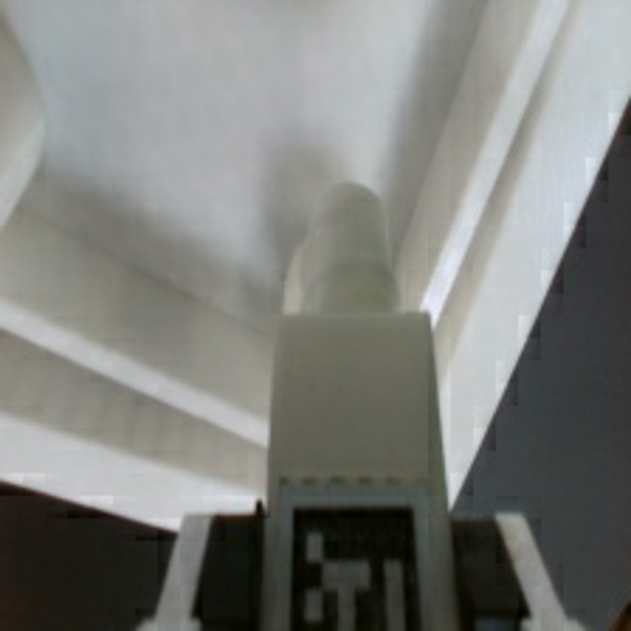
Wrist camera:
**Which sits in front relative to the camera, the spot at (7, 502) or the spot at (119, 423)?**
The spot at (119, 423).

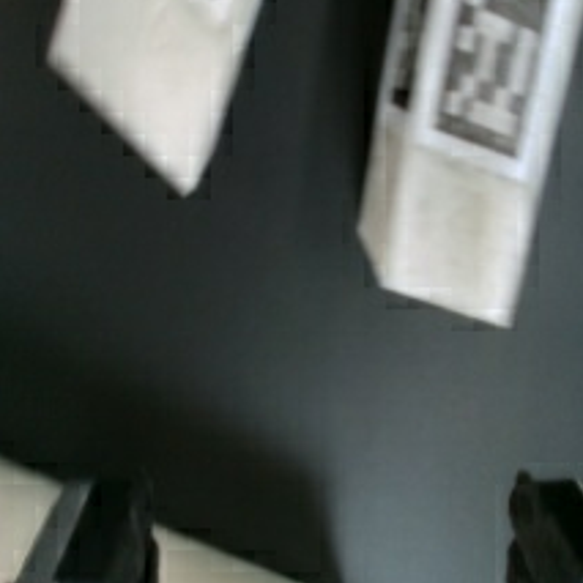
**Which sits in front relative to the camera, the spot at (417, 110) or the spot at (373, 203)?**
The spot at (417, 110).

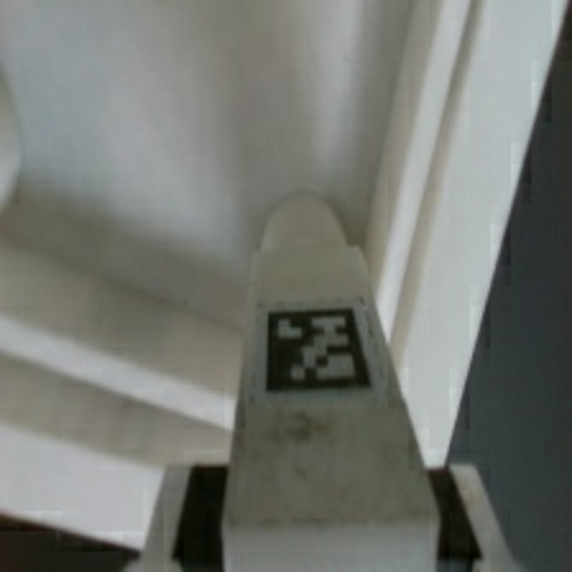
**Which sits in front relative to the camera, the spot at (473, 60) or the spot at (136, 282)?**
The spot at (473, 60).

